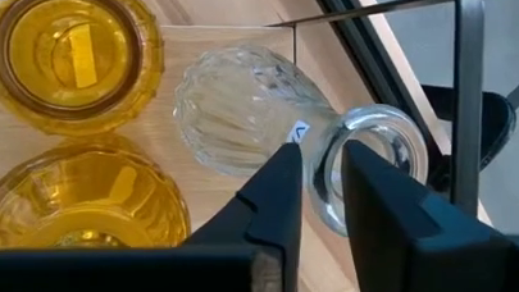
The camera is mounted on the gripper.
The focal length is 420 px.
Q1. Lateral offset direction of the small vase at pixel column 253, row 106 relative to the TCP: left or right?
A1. left

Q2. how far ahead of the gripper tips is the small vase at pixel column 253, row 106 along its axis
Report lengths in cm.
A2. 3.7cm

